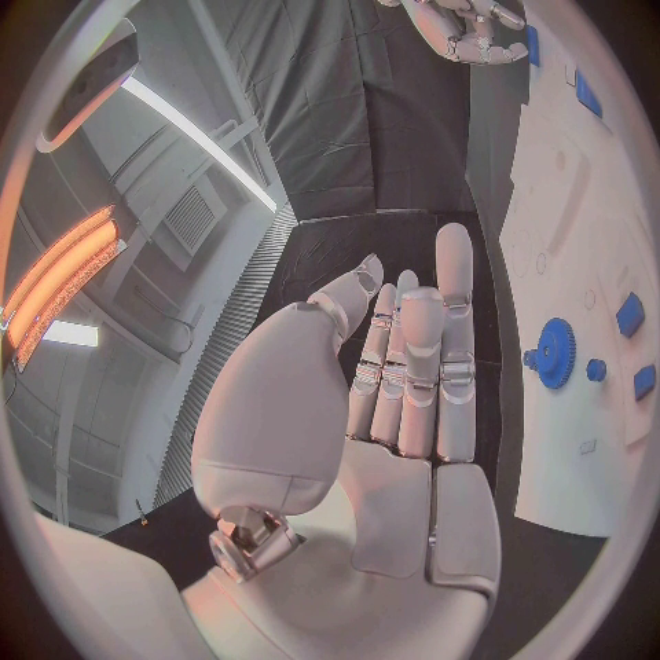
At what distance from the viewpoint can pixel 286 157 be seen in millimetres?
1008

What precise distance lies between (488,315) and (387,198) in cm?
82.3

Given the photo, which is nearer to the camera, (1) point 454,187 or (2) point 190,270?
(1) point 454,187

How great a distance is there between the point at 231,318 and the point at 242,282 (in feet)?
0.87

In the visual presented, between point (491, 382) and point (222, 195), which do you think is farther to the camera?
point (222, 195)

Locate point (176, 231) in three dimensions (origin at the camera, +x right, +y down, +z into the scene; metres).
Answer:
(-1.451, -0.733, 1.272)

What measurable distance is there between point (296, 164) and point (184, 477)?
1.87 m

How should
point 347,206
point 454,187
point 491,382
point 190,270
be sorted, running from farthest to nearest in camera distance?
1. point 190,270
2. point 347,206
3. point 454,187
4. point 491,382

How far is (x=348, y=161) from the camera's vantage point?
0.93 metres

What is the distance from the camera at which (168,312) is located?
1402 millimetres

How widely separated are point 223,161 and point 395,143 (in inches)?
49.71

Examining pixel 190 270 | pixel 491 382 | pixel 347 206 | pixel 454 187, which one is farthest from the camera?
pixel 190 270

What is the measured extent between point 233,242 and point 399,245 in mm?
1678

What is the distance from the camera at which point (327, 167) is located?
0.99 meters

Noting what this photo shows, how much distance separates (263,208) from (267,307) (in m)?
1.32

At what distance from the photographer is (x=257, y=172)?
2.13 meters

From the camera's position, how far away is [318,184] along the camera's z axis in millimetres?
1094

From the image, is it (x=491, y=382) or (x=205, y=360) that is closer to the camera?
(x=491, y=382)

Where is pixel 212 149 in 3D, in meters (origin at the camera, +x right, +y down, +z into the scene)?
(-0.904, -1.085, 0.966)

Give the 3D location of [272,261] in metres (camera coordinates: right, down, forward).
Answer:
(-0.461, -0.420, 1.342)

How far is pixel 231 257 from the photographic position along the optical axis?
5.564 feet

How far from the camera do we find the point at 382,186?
40.10 inches

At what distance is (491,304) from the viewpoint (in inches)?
29.12
